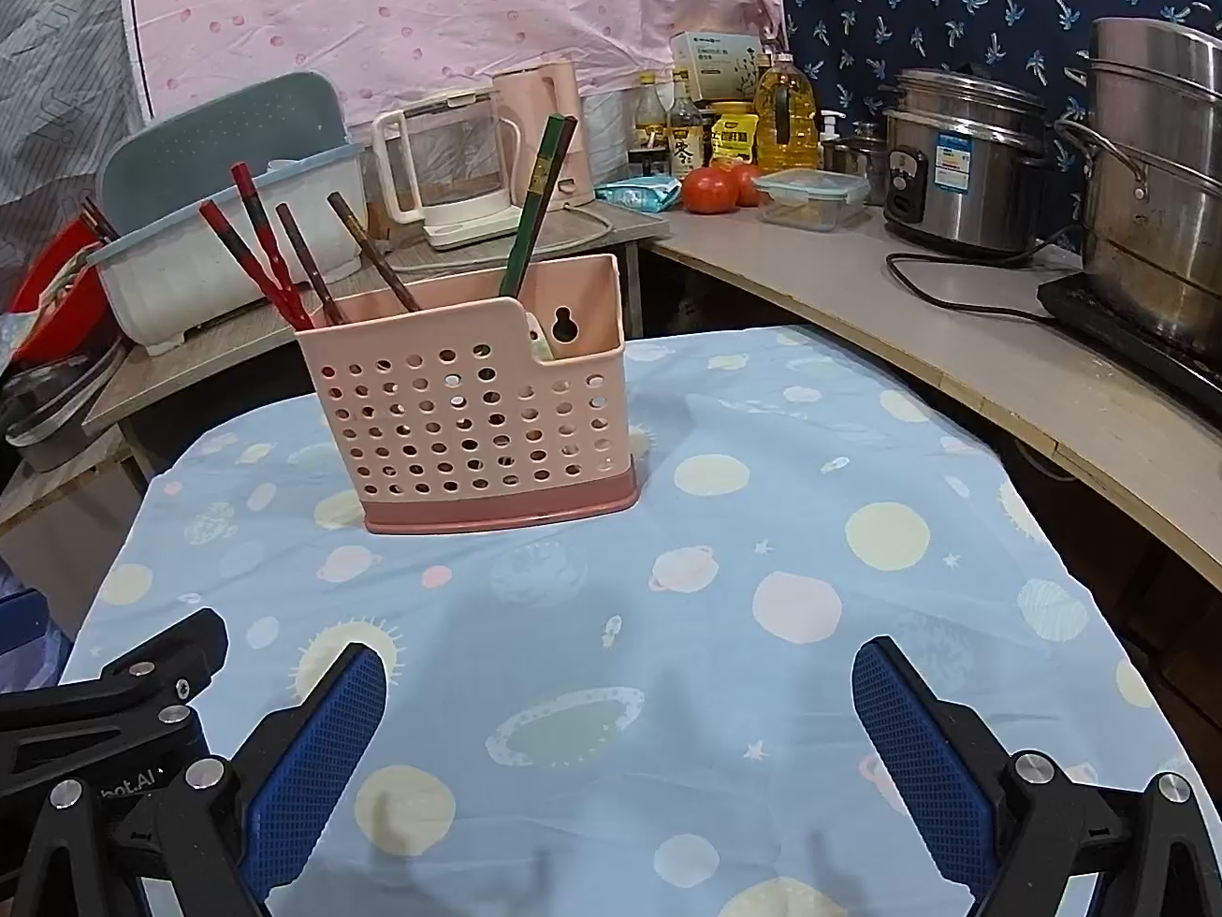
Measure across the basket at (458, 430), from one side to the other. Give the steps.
True size ≈ 16.1 cm
Edges: (453, 276), (488, 529)
Apparent size = √((488 − 453)² + (529 − 276)²) = 255 px
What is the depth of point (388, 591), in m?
0.325
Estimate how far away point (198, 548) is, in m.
0.366
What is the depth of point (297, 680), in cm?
27.4
